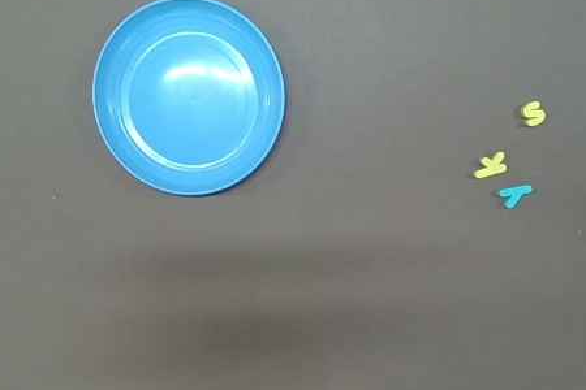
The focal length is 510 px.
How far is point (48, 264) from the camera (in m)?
0.579
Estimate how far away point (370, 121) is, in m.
0.538
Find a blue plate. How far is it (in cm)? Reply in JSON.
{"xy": [189, 79], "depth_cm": 52.8}
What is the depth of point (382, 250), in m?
0.566
